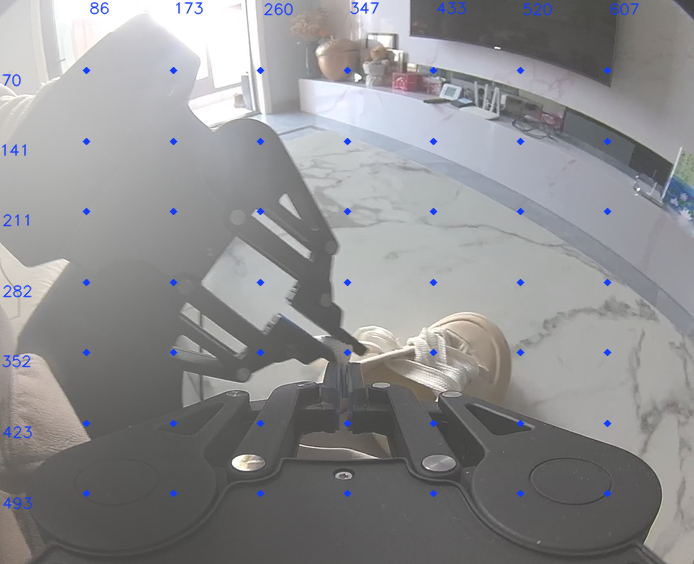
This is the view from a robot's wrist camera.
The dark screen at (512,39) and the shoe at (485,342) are 1612 millimeters apart.
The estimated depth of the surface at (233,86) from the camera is 2749 millimeters.
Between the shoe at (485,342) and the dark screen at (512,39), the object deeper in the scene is the dark screen.
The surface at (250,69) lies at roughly 2244 millimeters from the camera.
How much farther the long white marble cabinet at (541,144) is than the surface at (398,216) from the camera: 640 millimeters.
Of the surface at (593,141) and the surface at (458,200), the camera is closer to the surface at (458,200).
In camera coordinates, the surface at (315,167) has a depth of 650 millimeters.
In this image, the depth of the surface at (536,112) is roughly 1267 millimeters.
